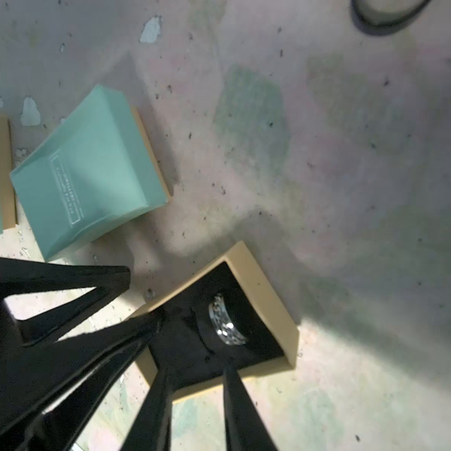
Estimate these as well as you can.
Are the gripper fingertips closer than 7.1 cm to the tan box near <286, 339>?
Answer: Yes
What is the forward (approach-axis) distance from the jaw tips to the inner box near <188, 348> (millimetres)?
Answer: Approximately 25 mm
